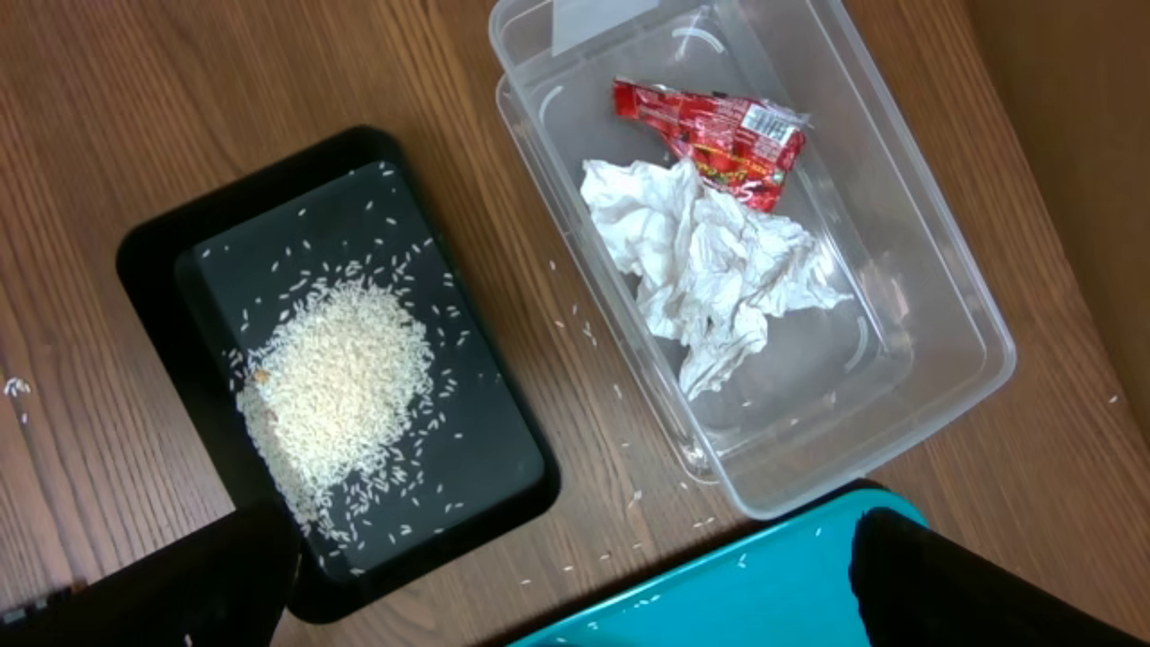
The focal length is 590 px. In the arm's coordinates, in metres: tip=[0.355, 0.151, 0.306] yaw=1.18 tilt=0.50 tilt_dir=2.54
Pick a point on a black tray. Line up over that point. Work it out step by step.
Black tray: pixel (486, 457)
Going straight down, the gripper lands at: (523, 390)
Offset right in the picture: about -0.025 m
Offset up in the picture: about -0.047 m
Picture right, in the arm's axes = (cos(yaw), sin(yaw)) = (cos(1.18), sin(1.18)) = (0.381, 0.925)
Picture up, in the arm's axes = (-sin(yaw), cos(yaw)) = (-0.925, 0.381)
Move = offset right * picture right + offset up * picture up = -0.025 * (0.381, 0.925) + (-0.047) * (-0.925, 0.381) = (0.034, -0.041) m
Target = tip + move = (0.355, 0.151) + (0.034, -0.041) = (0.389, 0.110) m
Length of the move = sqrt(0.034^2 + (-0.041)^2) = 0.053 m
Already lined up (within 0.02 m)? 0.053 >= 0.02, so no
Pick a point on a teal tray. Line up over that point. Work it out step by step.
Teal tray: pixel (760, 593)
Going straight down, the gripper lands at: (523, 390)
Offset right in the picture: about 0.171 m
Offset up in the picture: about -0.146 m
Picture right, in the arm's axes = (cos(yaw), sin(yaw)) = (cos(1.18), sin(1.18)) = (0.381, 0.925)
Picture up, in the arm's axes = (-sin(yaw), cos(yaw)) = (-0.925, 0.381)
Move = offset right * picture right + offset up * picture up = 0.171 * (0.381, 0.925) + (-0.146) * (-0.925, 0.381) = (0.200, 0.103) m
Target = tip + move = (0.355, 0.151) + (0.200, 0.103) = (0.555, 0.254) m
Length of the move = sqrt(0.200^2 + 0.103^2) = 0.225 m
Already lined up (within 0.02 m)? 0.225 >= 0.02, so no
